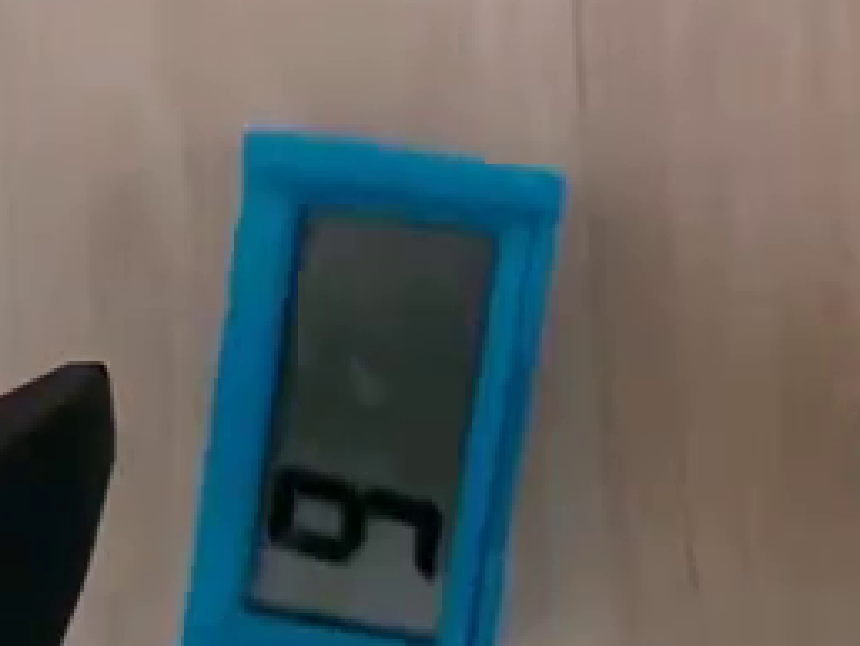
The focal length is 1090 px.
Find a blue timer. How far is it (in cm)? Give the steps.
Pixel: (393, 242)
Opposite edges: (215, 406), (520, 452)
Size in the image = √((520 − 215)² + (452 − 406)²) = 308 px
True size ≈ 3.5 cm
Distance from the camera = focal length × true size ÷ size in the image = 1090 × 3.5 ÷ 308 = 12.4 cm
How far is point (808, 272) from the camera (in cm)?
12.7
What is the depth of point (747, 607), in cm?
12.9
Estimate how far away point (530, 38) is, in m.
0.129
